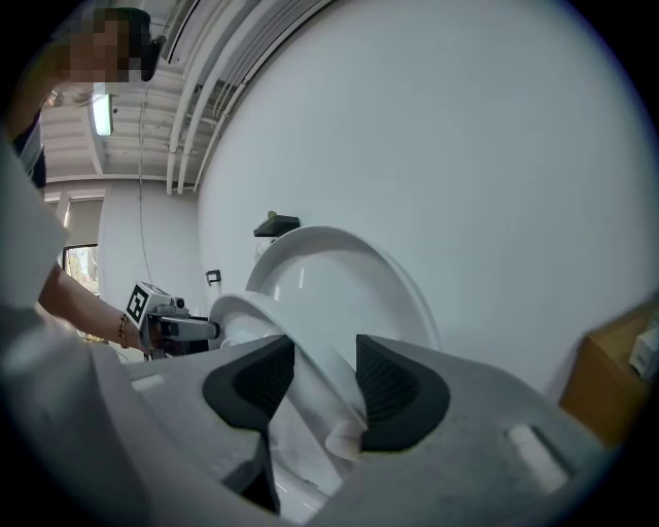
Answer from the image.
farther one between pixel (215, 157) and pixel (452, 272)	Pixel (215, 157).
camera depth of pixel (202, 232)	1648 mm.
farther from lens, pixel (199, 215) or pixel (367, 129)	Pixel (199, 215).
